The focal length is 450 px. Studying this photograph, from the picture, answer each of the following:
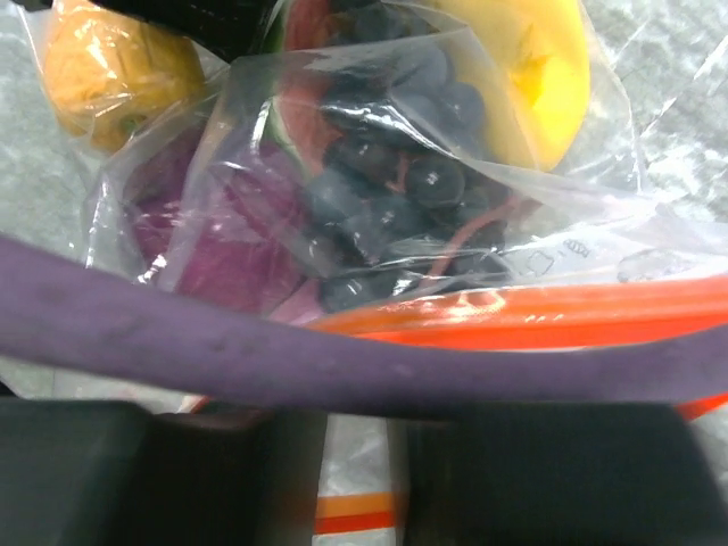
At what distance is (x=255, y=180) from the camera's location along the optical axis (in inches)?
6.22

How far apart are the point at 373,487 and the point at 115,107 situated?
7.39 inches

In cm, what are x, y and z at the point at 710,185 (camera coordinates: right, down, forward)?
(16.5, -4.1, 21.6)

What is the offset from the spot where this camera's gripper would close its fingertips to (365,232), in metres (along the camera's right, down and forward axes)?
(0.003, -0.032, 0.005)

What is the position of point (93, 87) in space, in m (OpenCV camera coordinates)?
(-0.099, -0.065, 0.157)

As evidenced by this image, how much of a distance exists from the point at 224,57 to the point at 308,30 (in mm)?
39

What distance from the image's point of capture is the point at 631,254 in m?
0.209

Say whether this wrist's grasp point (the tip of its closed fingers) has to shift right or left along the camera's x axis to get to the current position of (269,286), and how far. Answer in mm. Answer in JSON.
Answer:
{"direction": "left", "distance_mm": 31}

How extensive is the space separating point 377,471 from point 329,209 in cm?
12.3

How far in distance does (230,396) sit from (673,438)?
62mm

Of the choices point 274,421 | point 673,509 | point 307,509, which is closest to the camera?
point 673,509

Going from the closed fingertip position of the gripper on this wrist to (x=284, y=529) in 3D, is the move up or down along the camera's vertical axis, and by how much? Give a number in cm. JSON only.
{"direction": "down", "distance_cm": 2.6}

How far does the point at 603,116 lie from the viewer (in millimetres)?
217

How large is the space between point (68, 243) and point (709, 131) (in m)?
0.312

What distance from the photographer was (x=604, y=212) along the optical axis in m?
0.211

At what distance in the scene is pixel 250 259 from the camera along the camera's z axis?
0.159 metres

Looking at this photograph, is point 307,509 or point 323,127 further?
point 323,127

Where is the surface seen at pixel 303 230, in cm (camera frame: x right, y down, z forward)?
(-2.4, -1.4, 15.7)

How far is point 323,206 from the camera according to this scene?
6.10 inches

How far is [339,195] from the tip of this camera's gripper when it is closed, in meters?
0.045

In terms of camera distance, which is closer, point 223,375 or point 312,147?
point 223,375

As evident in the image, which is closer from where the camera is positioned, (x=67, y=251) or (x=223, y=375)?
(x=223, y=375)

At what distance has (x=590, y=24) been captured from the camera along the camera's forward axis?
0.722 ft

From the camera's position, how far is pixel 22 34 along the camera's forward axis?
8.37 inches

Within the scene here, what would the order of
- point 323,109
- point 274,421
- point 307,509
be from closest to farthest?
point 274,421 → point 307,509 → point 323,109

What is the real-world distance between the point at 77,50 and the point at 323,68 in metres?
0.086

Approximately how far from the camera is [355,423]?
0.203m
